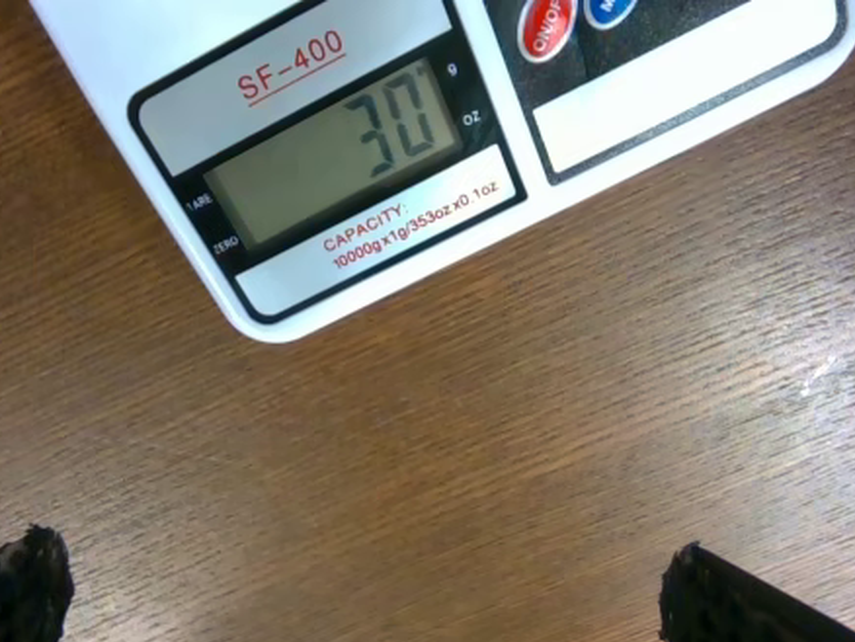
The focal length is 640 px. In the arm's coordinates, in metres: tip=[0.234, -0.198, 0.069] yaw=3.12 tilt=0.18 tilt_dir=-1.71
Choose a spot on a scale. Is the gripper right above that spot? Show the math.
Scale: pixel (352, 135)
Where the gripper would land: (368, 394)
Offset right in the image ≈ -0.004 m
Offset up in the image ≈ 0.065 m
Image right, in the arm's axes = (cos(yaw), sin(yaw)) = (cos(3.12), sin(3.12)) = (-1.000, 0.022)
Image up, in the arm's axes = (-sin(yaw), cos(yaw)) = (-0.022, -1.000)
Move = offset right × image right + offset up × image up = -0.004 × (-1.000, 0.022) + 0.065 × (-0.022, -1.000) = (0.003, -0.065) m
New position = tip + move = (0.234, -0.198) + (0.003, -0.065) = (0.237, -0.263) m
Distance to move = √(0.003² + (-0.065)²) = 0.065 m
Lined up (within 0.02 m)? 0.065 ≥ 0.02, so no
